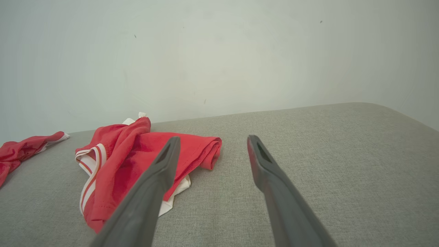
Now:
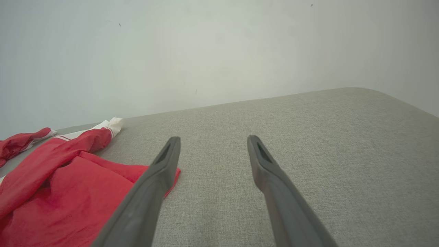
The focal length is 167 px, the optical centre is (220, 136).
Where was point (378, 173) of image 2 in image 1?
[386, 191]
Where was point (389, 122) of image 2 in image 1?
[397, 140]
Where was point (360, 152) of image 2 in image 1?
[368, 169]
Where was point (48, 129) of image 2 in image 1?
[62, 132]
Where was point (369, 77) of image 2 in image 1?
[377, 92]
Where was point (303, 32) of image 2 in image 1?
[311, 47]
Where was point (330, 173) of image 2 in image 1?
[338, 189]
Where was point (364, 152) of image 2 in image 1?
[372, 169]
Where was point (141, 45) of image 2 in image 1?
[154, 55]
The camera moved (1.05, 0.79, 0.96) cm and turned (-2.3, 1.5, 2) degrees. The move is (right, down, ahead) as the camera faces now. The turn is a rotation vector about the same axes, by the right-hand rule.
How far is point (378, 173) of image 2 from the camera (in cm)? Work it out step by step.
Same point in image 1: (386, 191)
Lens distortion: too large to triangulate
Depth ≈ 18.8 cm
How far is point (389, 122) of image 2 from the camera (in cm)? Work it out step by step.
Same point in image 1: (397, 140)
Lens distortion: too large to triangulate
Depth ≈ 26.1 cm
